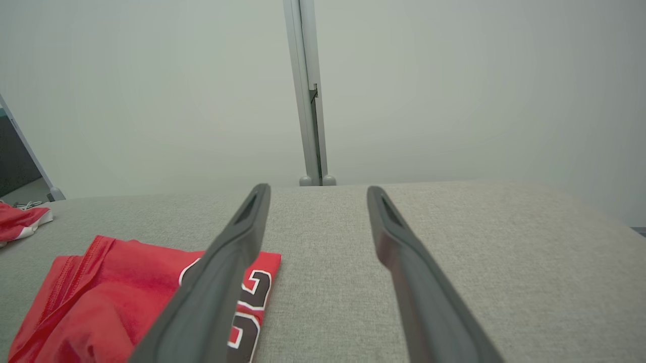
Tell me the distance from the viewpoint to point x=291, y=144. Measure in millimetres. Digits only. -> 699
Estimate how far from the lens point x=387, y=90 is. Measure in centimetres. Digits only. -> 60.1
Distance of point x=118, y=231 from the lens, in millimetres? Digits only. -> 348
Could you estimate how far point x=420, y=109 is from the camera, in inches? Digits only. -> 24.1
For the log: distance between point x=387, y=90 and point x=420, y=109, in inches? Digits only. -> 3.7
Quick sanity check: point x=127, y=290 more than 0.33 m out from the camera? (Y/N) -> N
